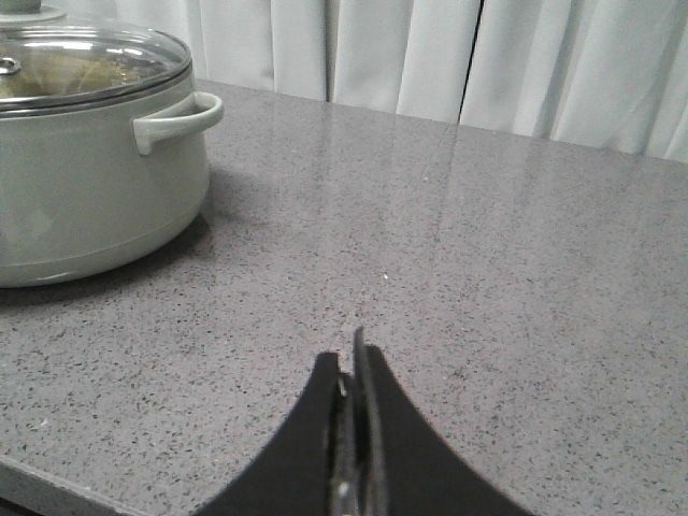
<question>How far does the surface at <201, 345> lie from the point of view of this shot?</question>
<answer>It's 0.343m away.</answer>
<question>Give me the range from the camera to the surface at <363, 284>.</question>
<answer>About 0.412m from the camera.</answer>
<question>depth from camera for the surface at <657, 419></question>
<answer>Its depth is about 0.318m.</answer>
